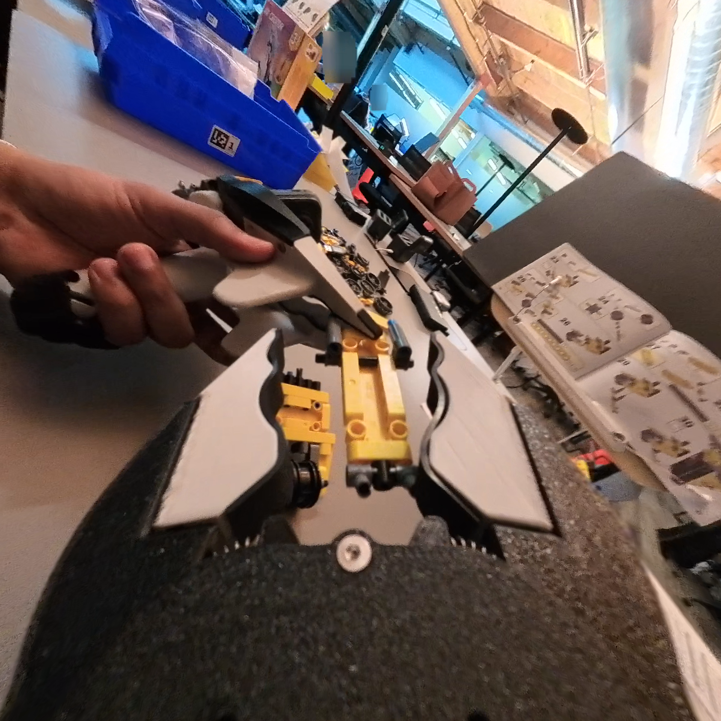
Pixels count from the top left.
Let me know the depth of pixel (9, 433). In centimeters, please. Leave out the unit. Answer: 14.3
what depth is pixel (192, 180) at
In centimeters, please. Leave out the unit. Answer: 39.5
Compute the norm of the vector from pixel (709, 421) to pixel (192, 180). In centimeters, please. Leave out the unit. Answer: 67.8
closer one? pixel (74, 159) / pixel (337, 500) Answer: pixel (337, 500)
